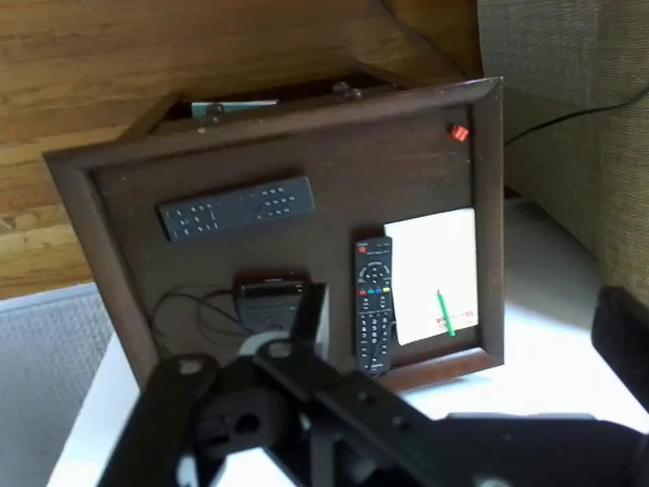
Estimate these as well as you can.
| the green pencil at (x=445, y=312) camera range | 27.9 inches |
| direct distance the slimmer greyish-black remote at (x=238, y=207)–the cream paper sheet at (x=434, y=257) | 10.5 inches |
| the slimmer greyish-black remote at (x=238, y=207) estimated length | 7.0 inches |
| direct distance the dark wooden side table at (x=490, y=169)–the small red cube at (x=459, y=132) | 2.6 inches |
